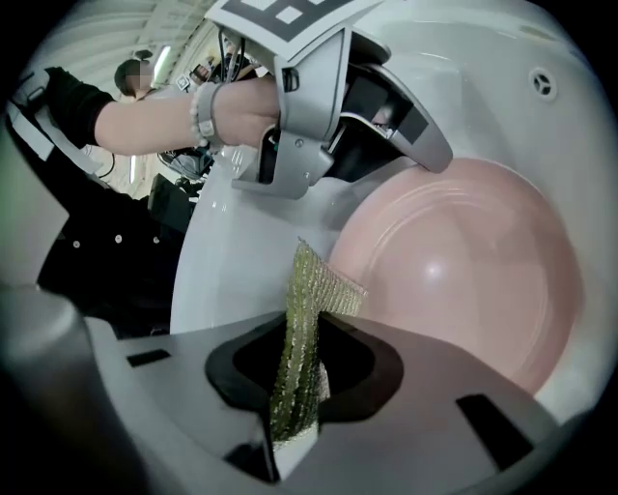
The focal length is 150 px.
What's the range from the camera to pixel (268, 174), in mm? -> Somewhere near 101 mm.
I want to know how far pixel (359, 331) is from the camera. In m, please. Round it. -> The depth is 0.07 m.
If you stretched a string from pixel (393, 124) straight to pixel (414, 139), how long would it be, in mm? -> About 17 mm, straight-line.
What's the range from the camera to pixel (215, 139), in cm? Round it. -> 10 cm or so.
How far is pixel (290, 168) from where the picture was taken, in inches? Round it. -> Roughly 4 in from the viewpoint.
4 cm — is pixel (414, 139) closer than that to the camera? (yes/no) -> no
